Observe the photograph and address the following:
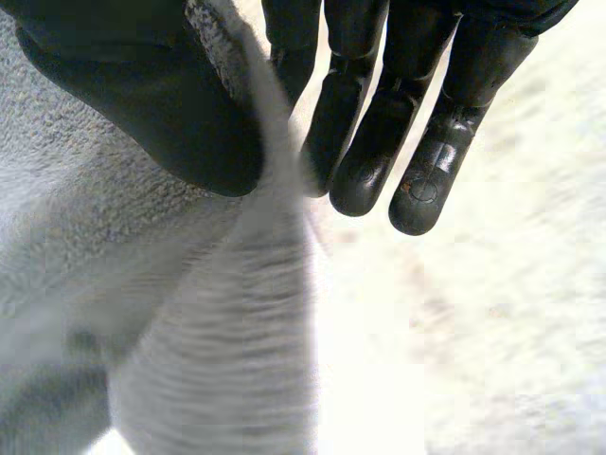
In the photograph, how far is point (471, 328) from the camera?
0.655m

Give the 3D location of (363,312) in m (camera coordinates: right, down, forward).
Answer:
(0.125, 0.173, 0.735)

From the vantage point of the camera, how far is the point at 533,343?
24.11 inches

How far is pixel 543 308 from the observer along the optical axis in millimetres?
602

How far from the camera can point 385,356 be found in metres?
0.724

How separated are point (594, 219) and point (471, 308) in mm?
233

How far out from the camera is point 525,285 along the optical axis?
61.3 cm

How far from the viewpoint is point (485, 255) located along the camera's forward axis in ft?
2.099

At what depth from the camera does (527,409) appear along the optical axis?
2.051 feet

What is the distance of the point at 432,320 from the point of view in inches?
26.81

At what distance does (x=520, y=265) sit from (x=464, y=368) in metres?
0.207

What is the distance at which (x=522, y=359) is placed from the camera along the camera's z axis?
2.048 ft

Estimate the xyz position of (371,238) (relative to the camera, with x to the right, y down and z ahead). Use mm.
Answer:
(138, 27, 717)

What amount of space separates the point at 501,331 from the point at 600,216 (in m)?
0.236

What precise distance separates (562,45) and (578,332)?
44.9 centimetres

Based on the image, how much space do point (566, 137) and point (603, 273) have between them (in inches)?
8.48

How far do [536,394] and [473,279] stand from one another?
0.701 feet

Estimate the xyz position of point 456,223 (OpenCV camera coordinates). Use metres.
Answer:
(0.275, -0.002, 0.651)
